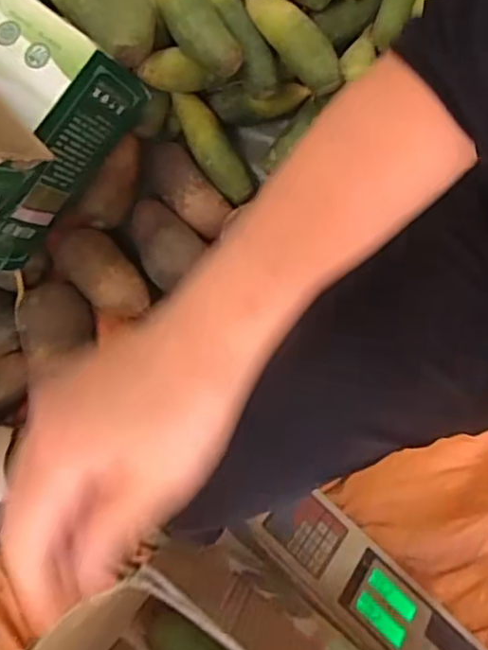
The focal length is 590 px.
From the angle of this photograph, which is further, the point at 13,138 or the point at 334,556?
the point at 334,556

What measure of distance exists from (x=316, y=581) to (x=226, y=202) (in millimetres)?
444

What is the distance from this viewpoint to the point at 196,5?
664 mm

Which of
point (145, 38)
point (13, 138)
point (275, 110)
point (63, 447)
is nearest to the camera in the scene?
point (63, 447)

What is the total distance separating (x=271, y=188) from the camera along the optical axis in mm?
265

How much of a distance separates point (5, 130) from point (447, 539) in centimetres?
64.5

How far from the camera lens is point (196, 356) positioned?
252mm

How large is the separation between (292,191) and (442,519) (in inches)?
21.85

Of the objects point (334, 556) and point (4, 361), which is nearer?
point (334, 556)

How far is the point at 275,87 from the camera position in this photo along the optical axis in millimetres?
693

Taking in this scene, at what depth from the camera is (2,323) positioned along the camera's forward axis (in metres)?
0.77

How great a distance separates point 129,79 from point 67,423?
20.73 inches

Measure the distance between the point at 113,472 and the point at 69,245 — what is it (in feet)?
1.82

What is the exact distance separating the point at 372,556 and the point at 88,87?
597 millimetres

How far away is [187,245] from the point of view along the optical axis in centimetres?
73.3

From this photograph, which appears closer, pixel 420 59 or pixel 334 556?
pixel 420 59

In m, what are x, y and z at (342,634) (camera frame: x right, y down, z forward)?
(0.096, 0.285, 0.610)

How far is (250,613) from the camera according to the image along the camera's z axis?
1.395 ft

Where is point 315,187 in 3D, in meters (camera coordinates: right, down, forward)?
(0.033, -0.064, 0.266)

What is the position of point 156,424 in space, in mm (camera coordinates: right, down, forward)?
(-34, 37, 250)

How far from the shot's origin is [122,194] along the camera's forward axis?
0.77 m

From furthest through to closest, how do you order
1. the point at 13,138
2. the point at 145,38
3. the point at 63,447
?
the point at 145,38 → the point at 13,138 → the point at 63,447

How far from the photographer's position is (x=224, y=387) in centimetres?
25.5
